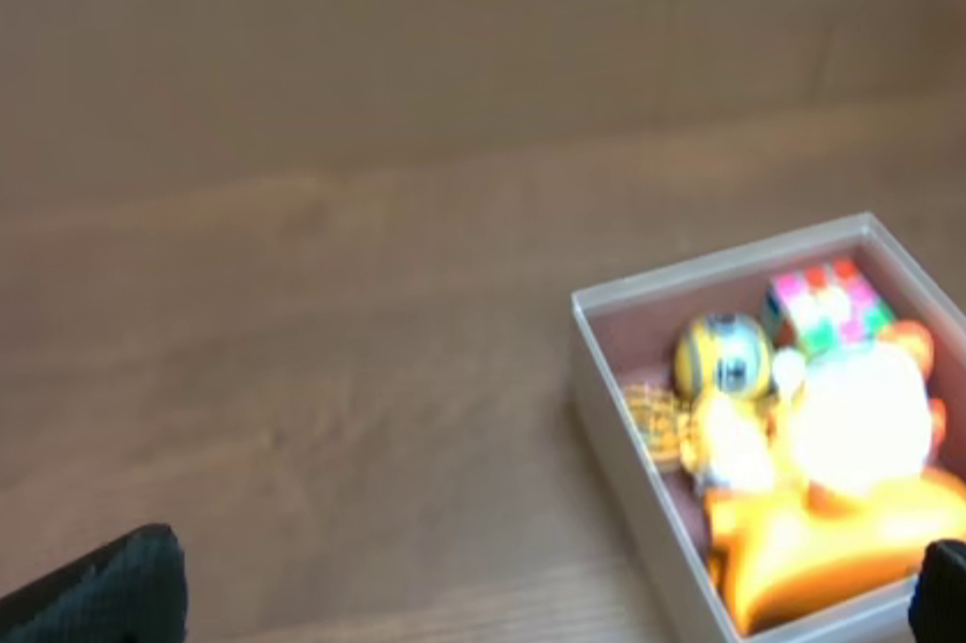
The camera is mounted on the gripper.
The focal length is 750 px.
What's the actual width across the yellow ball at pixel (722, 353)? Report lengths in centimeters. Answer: 5.4
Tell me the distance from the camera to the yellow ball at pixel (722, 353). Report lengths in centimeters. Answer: 42.7
